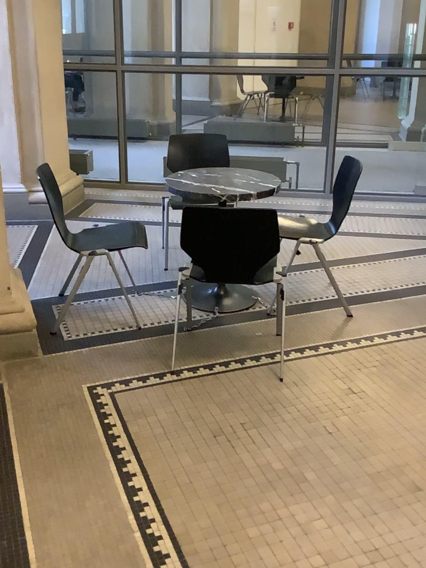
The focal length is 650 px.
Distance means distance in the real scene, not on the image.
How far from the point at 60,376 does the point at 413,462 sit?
5.03 ft

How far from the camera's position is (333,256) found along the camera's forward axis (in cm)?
456

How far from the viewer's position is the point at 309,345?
3313mm

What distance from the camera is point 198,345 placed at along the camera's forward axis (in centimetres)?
328

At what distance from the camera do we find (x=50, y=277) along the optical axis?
4128 millimetres

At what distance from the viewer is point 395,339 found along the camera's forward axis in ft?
11.1

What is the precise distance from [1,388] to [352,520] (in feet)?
5.13

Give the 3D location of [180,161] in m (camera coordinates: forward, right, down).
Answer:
(4.27, -0.22, -0.81)

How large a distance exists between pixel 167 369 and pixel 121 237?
1.11m

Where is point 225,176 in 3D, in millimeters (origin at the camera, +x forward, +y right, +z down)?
(3645, 74, -606)

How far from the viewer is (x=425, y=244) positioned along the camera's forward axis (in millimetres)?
4765

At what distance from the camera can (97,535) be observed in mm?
2103

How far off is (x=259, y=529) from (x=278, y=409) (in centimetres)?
70

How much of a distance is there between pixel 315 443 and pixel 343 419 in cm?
22

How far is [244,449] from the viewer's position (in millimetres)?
2520

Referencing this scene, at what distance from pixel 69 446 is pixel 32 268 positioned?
6.53 feet

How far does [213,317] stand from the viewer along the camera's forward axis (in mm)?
3443

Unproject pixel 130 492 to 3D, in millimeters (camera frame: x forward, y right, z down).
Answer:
(2287, -281, 710)
